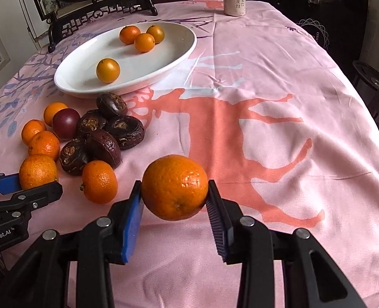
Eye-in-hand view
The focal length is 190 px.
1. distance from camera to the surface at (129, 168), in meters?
0.180 meters.
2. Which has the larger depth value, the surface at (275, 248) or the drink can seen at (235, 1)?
The drink can seen at (235, 1).
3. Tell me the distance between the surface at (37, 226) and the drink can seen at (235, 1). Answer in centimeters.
61.7 centimeters.
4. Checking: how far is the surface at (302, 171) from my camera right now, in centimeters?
15.8 centimeters.
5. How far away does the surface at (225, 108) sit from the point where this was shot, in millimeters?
212 millimeters.
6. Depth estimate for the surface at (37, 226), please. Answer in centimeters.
13.9 centimeters.
